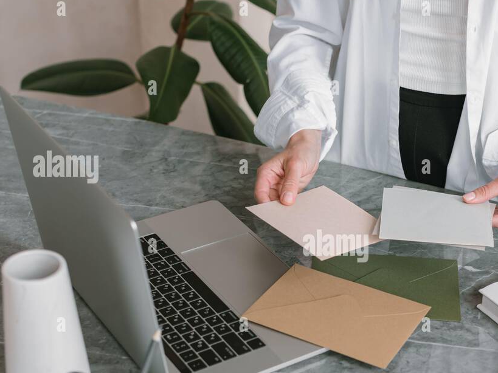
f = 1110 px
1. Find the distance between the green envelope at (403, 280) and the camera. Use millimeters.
About 1516 millimeters.
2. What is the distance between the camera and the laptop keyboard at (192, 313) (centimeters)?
About 142.5 centimeters.
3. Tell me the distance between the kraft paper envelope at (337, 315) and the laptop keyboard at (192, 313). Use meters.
About 0.186 meters.
